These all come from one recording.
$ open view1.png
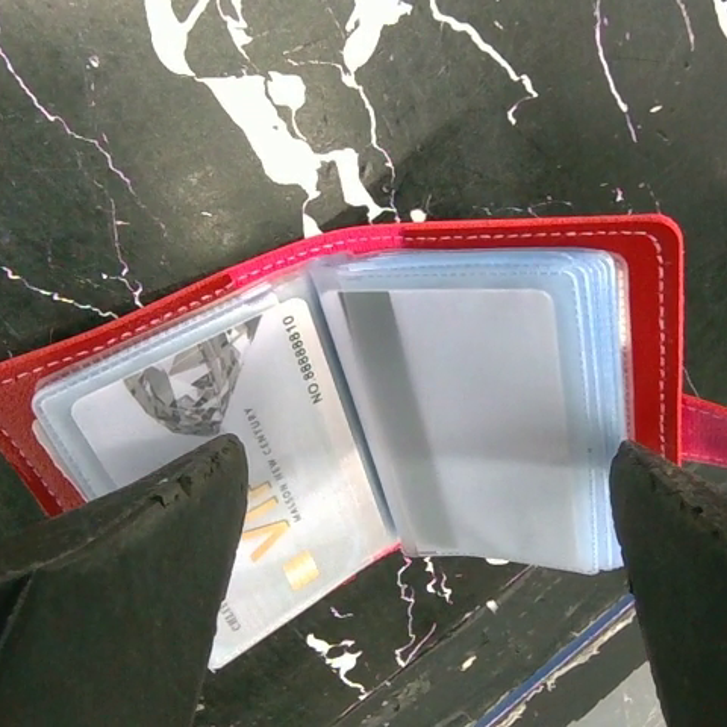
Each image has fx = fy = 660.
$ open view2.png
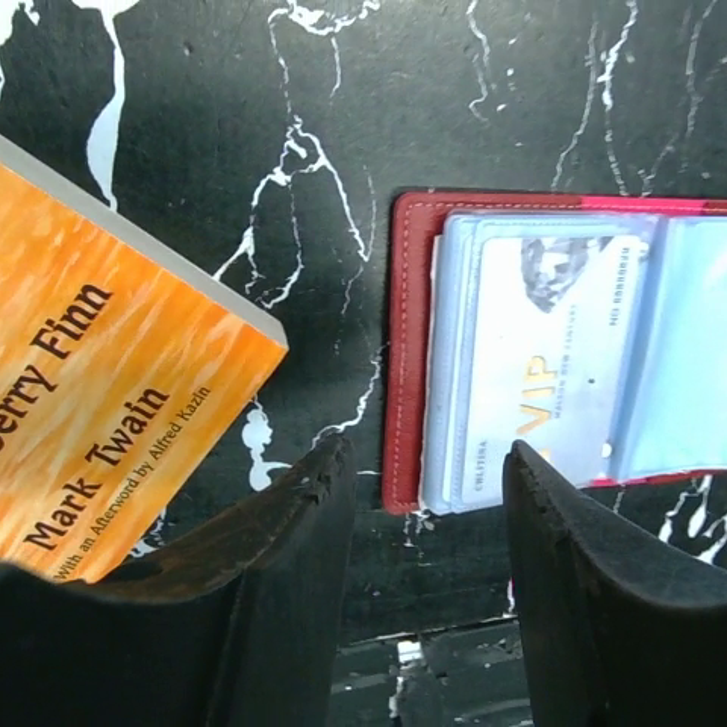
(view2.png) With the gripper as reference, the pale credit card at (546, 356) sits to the right.
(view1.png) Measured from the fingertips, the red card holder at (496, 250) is 5 cm away.
